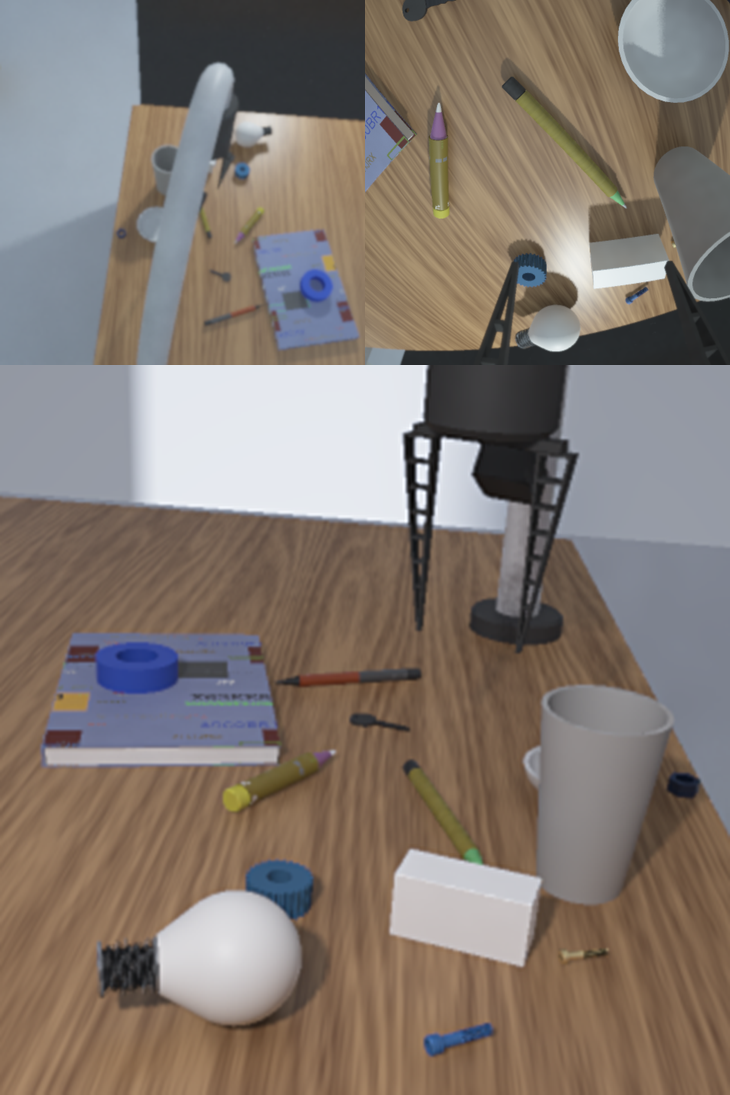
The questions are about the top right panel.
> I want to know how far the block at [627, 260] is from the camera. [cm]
Depth: 22.9cm.
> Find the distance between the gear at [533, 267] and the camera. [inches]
Maybe 10.0in.
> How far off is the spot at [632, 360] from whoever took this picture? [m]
Around 0.473m.
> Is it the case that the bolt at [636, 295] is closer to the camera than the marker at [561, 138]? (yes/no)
no
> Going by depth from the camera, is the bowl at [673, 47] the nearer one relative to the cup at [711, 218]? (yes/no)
no
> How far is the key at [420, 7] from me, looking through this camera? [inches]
Around 5.8in.
